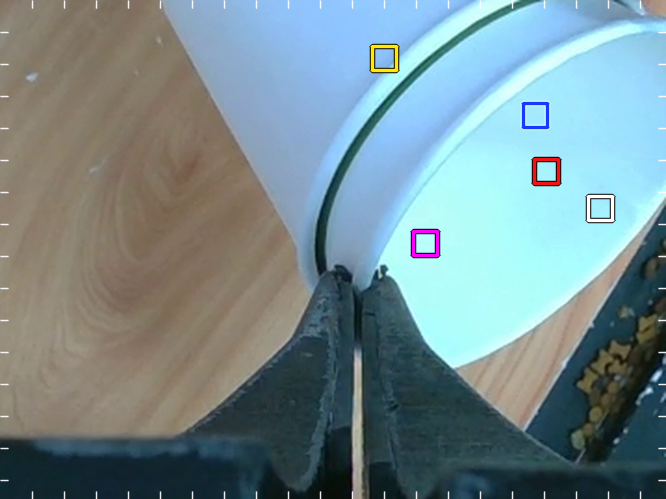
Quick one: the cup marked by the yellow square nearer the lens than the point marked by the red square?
yes
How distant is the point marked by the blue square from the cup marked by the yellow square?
approximately 6.1 centimeters
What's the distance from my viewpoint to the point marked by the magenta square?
approximately 18.9 centimeters
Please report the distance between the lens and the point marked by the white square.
approximately 18.1 centimeters
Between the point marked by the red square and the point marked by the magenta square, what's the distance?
approximately 3.3 centimeters
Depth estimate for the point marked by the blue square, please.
approximately 18.1 centimeters
